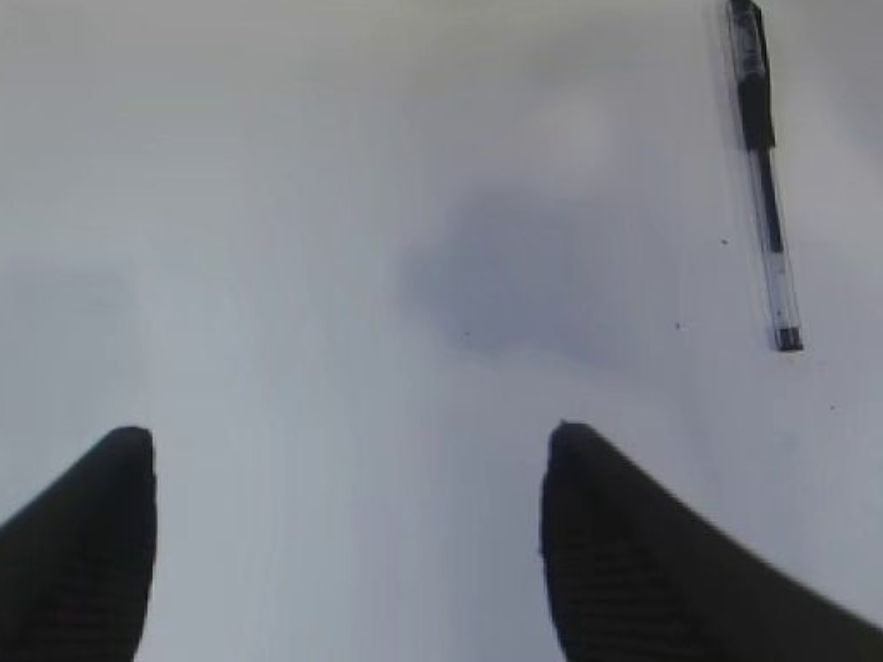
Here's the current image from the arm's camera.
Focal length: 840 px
> Quick one: gripper-relative move to the pen located at (743, 16), all three components?
Right by 0.169 m, up by 0.041 m, forward by 0.274 m.
